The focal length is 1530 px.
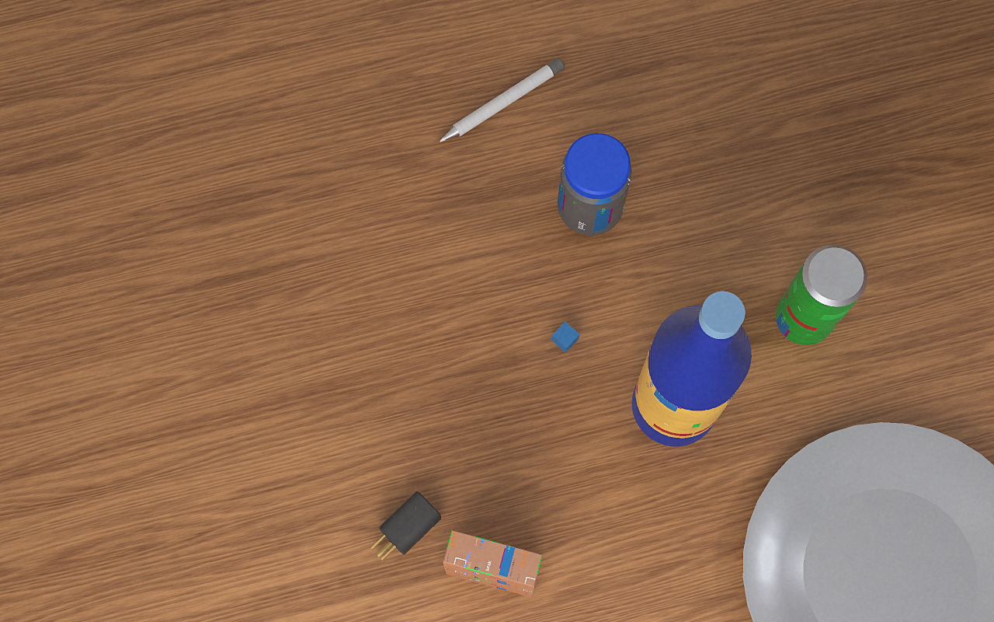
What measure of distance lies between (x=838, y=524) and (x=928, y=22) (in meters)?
0.49

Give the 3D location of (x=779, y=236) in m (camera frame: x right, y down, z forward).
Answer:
(0.257, -0.067, 1.397)

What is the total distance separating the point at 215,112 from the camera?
142.9 centimetres

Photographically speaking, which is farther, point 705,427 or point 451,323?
point 451,323

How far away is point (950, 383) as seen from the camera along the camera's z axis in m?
1.36

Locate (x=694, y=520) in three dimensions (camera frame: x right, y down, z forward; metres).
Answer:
(0.171, 0.181, 1.327)

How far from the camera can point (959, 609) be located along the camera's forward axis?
4.274 ft

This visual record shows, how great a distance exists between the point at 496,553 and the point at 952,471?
409 mm

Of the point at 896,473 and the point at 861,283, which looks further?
the point at 896,473

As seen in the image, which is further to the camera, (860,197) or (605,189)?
(860,197)

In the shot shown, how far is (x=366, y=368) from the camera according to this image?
4.472ft

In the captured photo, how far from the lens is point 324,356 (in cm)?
136.6

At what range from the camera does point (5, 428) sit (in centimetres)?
134.8

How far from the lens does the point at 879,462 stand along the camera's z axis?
4.362 feet

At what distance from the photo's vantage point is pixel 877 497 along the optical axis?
52.30 inches

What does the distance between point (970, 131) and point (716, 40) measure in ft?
0.82

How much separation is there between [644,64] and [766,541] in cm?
45.8

